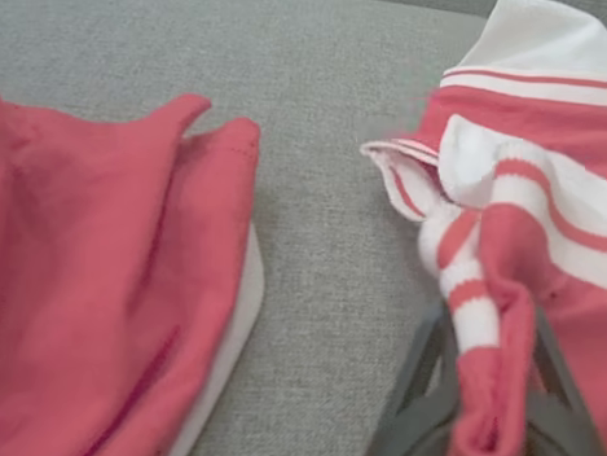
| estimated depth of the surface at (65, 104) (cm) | 25.8 |
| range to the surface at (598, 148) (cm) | 23.3 |
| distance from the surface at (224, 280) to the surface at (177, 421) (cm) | 3.8 |
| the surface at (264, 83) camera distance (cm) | 27.3 |
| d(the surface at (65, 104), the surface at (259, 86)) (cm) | 6.9 |
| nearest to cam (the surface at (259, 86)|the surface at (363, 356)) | surface at (363, 356) |
